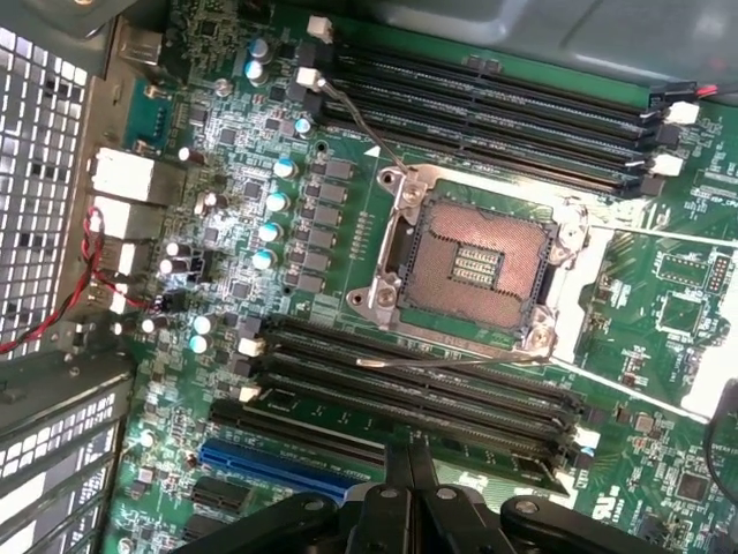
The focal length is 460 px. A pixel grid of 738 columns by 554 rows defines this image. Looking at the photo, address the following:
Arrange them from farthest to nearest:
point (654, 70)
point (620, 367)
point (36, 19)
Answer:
point (620, 367)
point (654, 70)
point (36, 19)

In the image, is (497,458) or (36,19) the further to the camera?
(497,458)

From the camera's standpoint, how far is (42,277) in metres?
0.174

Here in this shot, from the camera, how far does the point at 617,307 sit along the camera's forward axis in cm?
20.1

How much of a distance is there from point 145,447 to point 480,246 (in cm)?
18.9

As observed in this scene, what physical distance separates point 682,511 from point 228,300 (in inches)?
9.09

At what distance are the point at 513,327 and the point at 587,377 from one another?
4.2cm

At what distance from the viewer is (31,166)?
0.512 ft

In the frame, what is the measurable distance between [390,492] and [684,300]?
0.168 m

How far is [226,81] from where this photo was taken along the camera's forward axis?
20.4 cm

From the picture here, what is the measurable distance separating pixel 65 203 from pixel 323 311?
0.113m

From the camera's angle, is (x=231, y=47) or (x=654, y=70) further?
(x=231, y=47)

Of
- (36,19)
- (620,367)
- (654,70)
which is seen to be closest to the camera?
(36,19)

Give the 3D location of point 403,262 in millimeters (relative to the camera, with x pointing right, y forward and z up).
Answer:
(16, 205, 9)

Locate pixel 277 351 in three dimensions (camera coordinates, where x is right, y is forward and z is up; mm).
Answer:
(-41, 208, -32)

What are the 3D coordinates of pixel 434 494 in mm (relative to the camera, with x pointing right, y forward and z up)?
(16, 109, -51)

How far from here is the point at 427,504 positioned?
0.103 meters

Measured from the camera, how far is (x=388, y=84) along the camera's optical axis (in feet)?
0.645

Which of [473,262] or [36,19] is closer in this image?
[36,19]

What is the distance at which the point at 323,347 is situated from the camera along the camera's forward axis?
21.1 centimetres

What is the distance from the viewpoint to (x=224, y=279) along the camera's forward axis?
0.699ft

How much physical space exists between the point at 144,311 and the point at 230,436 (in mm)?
73

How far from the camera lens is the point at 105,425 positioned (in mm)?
207
